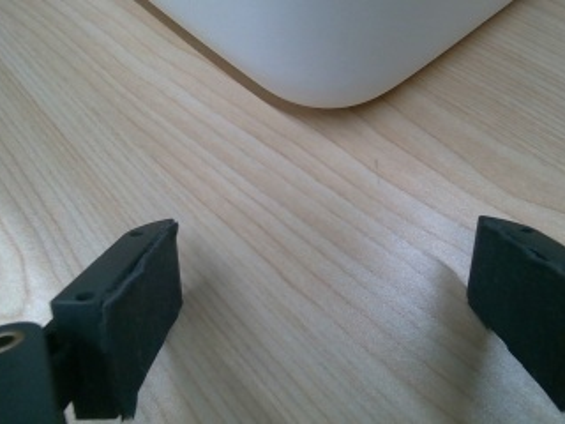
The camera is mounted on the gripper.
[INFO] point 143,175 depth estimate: 12.6 cm
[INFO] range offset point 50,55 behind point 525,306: 8.4 cm
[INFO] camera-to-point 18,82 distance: 14.8 cm
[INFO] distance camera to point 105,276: 6.3 cm
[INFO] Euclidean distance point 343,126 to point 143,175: 6.9 cm
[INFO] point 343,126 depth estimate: 13.4 cm
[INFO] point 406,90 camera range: 14.2 cm
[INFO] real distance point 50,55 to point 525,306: 18.2 cm
